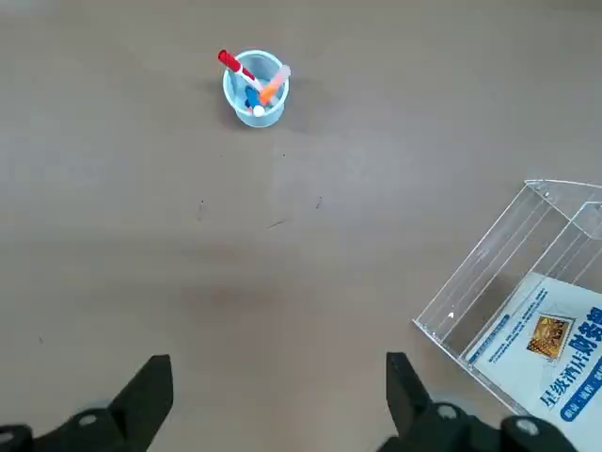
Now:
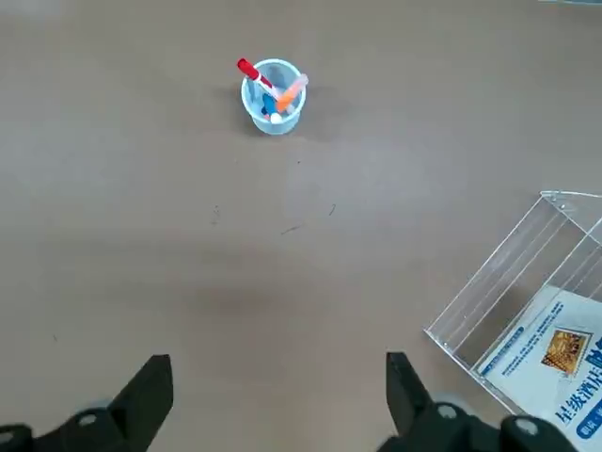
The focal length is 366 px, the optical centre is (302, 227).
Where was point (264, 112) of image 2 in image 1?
[248, 105]
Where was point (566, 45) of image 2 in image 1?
[548, 34]
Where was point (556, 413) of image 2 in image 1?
[540, 398]
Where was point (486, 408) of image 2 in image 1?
[472, 394]
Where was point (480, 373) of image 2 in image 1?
[467, 361]
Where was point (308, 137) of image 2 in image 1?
[293, 129]
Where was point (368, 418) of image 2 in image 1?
[358, 409]
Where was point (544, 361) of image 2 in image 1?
[529, 347]
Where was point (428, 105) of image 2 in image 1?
[412, 96]
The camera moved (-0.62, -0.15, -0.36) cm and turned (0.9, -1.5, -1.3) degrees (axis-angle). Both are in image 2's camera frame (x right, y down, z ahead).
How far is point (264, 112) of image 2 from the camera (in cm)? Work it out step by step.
Same point in image 1: (248, 105)
Lens distortion: small
Without the rotation = (248, 105) rotated by (-0.9, 1.5, 1.3) degrees = (261, 111)
Parallax in x = 261 - 264 = -3 px, too small to triangulate
Estimated depth ≈ 59.3 cm
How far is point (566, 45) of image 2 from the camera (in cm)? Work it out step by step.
Same point in image 1: (548, 34)
Lens distortion: small
Without the rotation = (548, 34) rotated by (-0.9, 1.5, 1.3) degrees = (564, 44)
Parallax in x = 564 - 566 = -2 px, too small to triangulate
Estimated depth ≈ 59.9 cm
